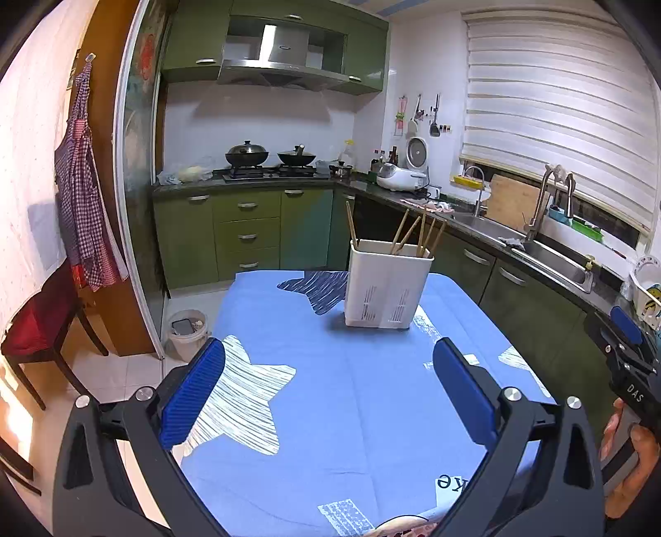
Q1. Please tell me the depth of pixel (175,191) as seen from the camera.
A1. Somewhere near 131.7 centimetres.

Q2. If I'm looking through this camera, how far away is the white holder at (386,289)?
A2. The white holder at (386,289) sits about 44.2 centimetres away.

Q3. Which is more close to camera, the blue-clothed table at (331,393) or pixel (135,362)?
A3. That would be the blue-clothed table at (331,393).

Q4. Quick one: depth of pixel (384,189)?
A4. Estimated at 163.3 centimetres.

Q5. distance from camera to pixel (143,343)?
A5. 107.8 centimetres or so.

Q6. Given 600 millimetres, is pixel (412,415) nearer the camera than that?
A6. yes

